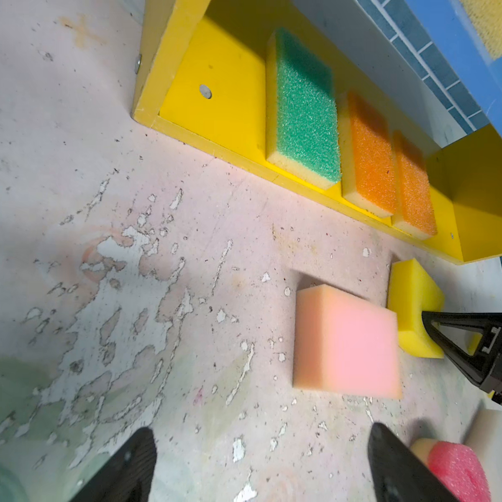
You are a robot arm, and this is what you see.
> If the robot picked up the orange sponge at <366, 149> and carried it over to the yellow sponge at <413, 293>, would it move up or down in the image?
down
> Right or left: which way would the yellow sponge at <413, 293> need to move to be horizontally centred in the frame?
left
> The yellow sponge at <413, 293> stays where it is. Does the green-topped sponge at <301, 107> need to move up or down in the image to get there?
down
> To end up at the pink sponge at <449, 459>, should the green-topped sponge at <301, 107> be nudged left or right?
right
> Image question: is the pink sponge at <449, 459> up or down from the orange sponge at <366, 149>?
down
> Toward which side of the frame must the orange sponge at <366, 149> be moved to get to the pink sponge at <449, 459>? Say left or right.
right
